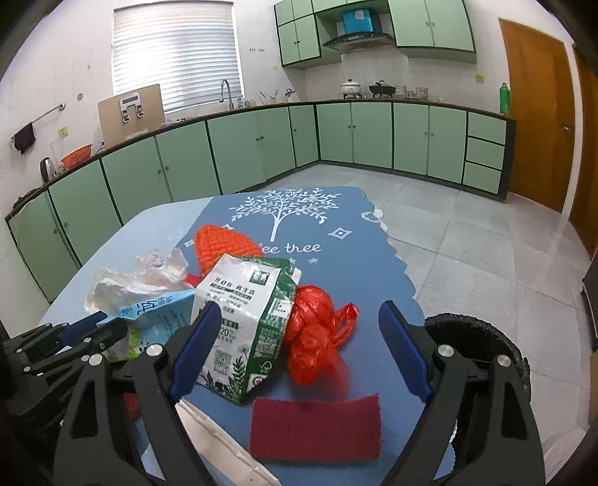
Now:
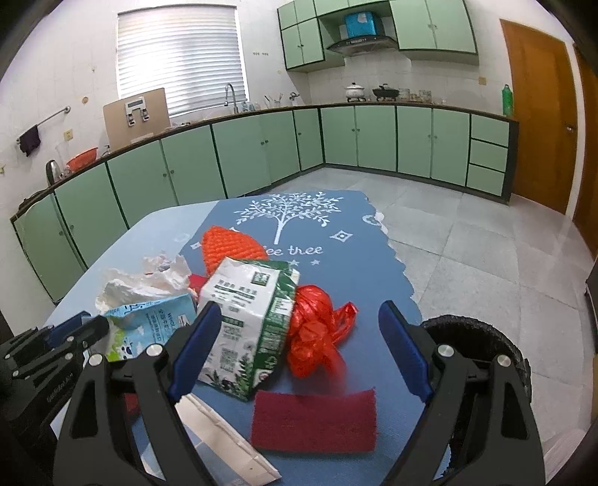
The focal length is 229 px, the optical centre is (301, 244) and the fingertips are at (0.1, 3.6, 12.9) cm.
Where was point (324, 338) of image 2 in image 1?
[328, 344]
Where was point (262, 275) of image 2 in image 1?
[261, 274]
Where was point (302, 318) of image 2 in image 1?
[302, 321]
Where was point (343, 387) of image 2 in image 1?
[345, 393]
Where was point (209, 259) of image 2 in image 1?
[203, 257]
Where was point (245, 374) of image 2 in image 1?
[239, 377]
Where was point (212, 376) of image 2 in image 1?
[207, 377]
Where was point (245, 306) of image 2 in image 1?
[241, 306]
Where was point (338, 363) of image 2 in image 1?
[340, 368]
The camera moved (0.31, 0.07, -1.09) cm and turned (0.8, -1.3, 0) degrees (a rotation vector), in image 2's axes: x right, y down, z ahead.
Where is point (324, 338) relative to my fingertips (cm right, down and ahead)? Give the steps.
Match in image 1: (328, 344)
Lens distortion: small
Without the rotation = (328, 344) rotated by (-0.8, 1.3, 0) degrees = (333, 348)
Shift in y = 348 - 338 = 10 px
Pixels from centre = 348 - 244 = 104 px
Depth = (focal length · move down - pixels from centre · move ahead) / shift = (229 · 0.07 - 104 · (-1.09)) / 10 = (16.03 - (-113.36)) / 10 = 129.39 / 10 = 12.9 cm
Right of the camera ≈ 1.4 cm
Down from the camera ≈ 5.6 cm
Offset = (right, down, depth) - fingertips = (1.4, 5.6, 12.9) - (0.1, 3.6, 12.9) = (1.3, 2.0, 0.0) cm
Is that point where the fingertips would close? no
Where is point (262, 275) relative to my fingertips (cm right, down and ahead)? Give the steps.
Match in image 1: (261, 274)
Lens distortion: small
Without the rotation = (261, 274) rotated by (-0.8, 1.3, 0) degrees = (266, 277)
Shift in x = 266 - 262 = 4 px, too small to triangulate
Estimated depth ≈ 19.1 cm
Right of the camera = (x - centre x) · depth / focal length = (262 - 301) · 19.1 / 229 = -3.3 cm
Down from the camera = (y - centre y) · depth / focal length = (275 - 244) · 19.1 / 229 = 2.6 cm
Offset = (right, down, depth) - fingertips = (-3.3, 2.6, 19.1) - (0.1, 3.6, 12.9) = (-3.4, -1.0, 6.2) cm
Is that point where the fingertips would close? no
